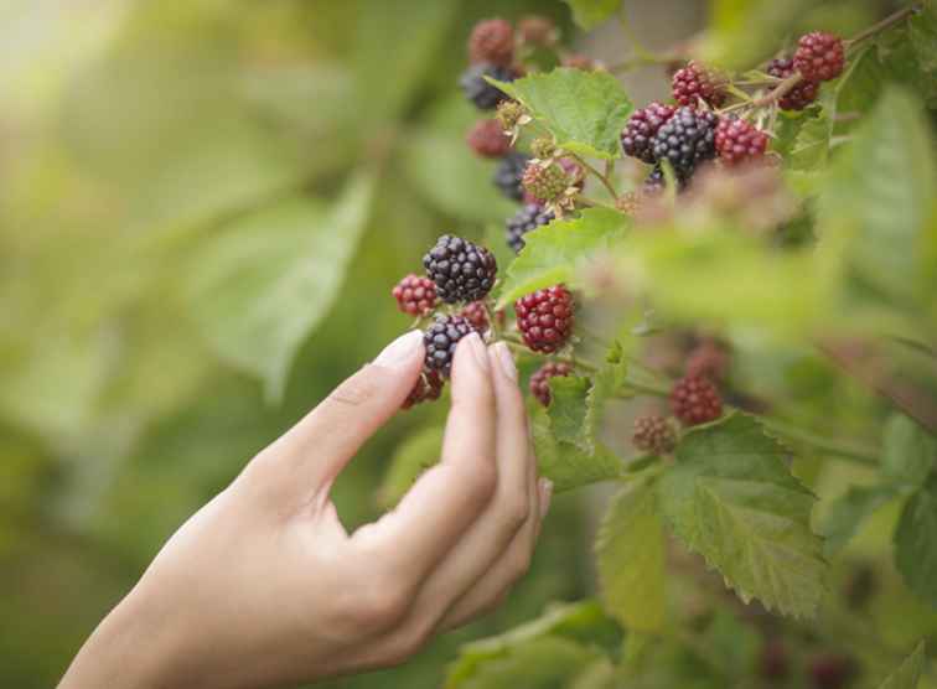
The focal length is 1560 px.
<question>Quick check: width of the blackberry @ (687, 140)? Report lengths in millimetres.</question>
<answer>Around 19 millimetres across.</answer>
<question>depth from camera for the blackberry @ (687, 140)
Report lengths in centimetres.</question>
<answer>Depth: 47.4 centimetres.</answer>
